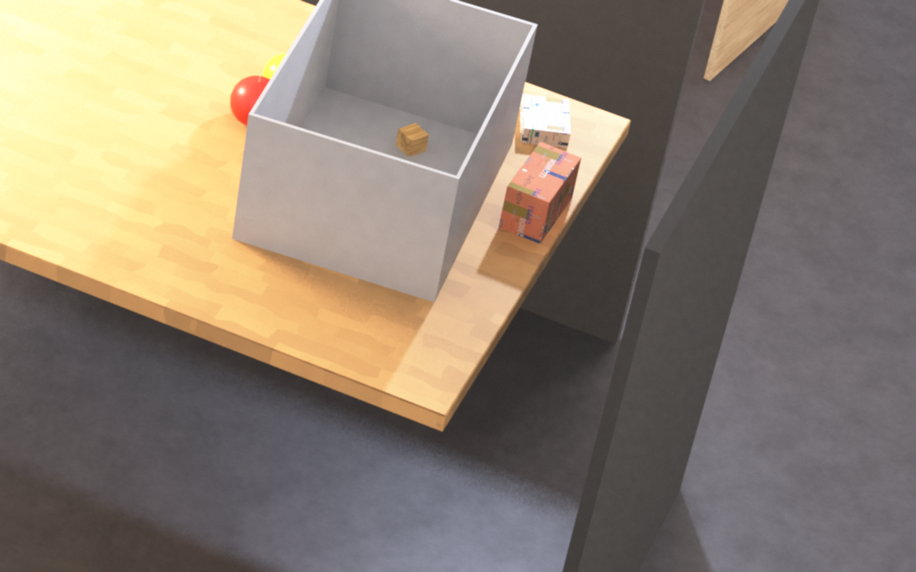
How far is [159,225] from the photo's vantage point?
4.060 metres

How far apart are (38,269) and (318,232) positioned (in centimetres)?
38.8

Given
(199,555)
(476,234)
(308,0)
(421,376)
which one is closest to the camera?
(421,376)

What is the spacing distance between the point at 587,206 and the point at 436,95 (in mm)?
689

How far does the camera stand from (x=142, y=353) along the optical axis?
487.6cm

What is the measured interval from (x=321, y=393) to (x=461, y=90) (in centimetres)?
78.0

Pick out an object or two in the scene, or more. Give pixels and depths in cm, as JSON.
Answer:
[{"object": "box", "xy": [544, 121], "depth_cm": 433.7}]

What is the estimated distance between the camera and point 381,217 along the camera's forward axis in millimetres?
3962

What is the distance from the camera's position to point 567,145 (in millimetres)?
4338

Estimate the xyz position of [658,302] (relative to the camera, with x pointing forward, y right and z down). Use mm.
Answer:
(3704, 256, 21)

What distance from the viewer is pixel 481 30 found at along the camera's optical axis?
4.217m

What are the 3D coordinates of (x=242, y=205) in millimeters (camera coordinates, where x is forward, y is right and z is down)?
(4021, -298, -111)

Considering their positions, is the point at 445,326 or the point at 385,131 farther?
the point at 385,131

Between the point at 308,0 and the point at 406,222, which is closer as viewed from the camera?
the point at 406,222

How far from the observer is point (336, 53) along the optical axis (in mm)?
4316

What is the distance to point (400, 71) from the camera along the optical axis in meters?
4.303

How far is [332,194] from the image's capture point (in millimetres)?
3963

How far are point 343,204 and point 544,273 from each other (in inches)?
44.47
